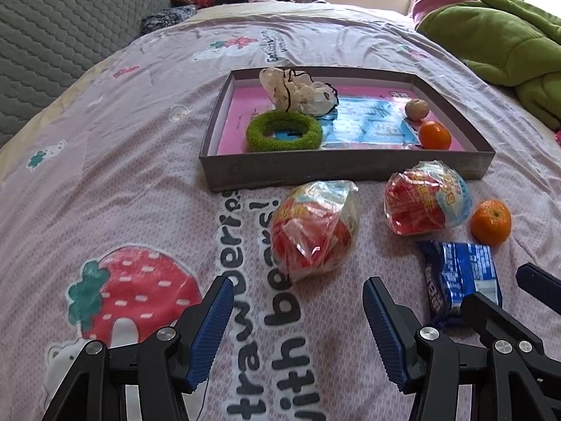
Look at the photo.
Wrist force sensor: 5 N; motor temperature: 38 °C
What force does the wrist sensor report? 5 N
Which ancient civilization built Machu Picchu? The Inca
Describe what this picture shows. Black and blue gripper fingers reach over a bed with a strawberry-patterned sheet, where wrapped packages and an orange fruit-like ball lie beside a shallow tray holding a green ring and other small items.
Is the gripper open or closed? Open
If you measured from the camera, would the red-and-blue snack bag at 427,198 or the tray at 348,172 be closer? The red-and-blue snack bag.
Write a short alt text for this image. A robot gripper above a patterned bedsheet with a tray and several small items.
